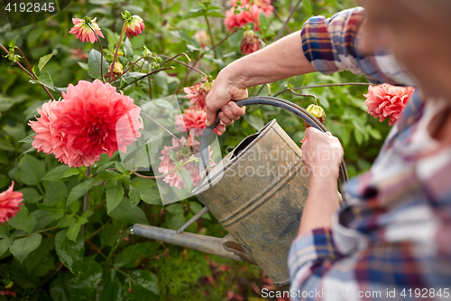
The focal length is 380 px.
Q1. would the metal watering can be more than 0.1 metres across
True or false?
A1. True.

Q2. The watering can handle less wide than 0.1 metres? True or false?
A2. False.

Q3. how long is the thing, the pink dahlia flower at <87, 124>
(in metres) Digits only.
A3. 0.177

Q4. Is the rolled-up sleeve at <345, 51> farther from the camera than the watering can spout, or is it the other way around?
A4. watering can spout

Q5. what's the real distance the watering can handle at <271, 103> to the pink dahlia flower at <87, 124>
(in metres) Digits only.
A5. 0.301

